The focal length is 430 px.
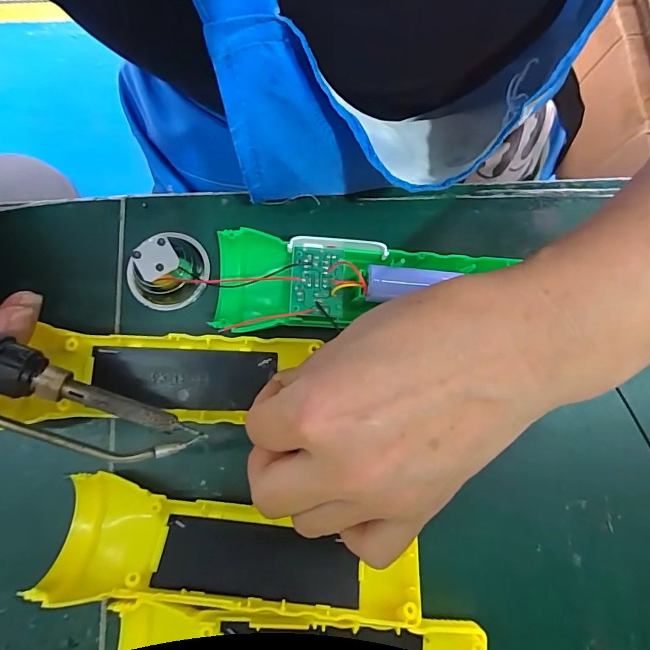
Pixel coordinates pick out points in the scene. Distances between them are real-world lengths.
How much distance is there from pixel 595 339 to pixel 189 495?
0.188 m

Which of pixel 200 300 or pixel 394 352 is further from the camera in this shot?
pixel 200 300

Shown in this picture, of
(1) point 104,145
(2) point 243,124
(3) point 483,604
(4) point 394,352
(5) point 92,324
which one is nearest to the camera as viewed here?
(4) point 394,352

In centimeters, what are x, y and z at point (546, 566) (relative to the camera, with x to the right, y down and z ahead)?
(10.8, 11.8, 21.1)

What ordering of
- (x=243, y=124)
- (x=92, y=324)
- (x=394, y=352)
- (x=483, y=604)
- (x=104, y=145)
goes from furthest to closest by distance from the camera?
1. (x=104, y=145)
2. (x=92, y=324)
3. (x=483, y=604)
4. (x=243, y=124)
5. (x=394, y=352)

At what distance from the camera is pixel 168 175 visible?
32.8cm

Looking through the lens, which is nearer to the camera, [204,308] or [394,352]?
[394,352]

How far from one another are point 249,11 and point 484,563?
9.79 inches

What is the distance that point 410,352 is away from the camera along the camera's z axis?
0.139 m

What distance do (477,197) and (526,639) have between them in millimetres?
229

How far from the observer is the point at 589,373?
0.456 feet

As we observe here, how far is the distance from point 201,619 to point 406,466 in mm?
116

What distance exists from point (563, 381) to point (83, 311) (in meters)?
0.229

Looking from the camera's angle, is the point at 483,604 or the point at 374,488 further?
the point at 483,604

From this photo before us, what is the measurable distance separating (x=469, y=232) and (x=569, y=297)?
0.123m

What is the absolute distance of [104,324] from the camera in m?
0.230

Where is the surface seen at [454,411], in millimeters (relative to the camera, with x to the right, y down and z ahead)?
(42, 28, 140)

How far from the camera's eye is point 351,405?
138 mm

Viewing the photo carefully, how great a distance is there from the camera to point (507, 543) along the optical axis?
0.213 metres

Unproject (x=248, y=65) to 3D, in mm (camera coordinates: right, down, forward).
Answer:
(-26, -90, 148)

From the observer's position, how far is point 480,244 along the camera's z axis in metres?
0.245

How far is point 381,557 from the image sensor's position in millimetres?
164

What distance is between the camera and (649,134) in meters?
0.507
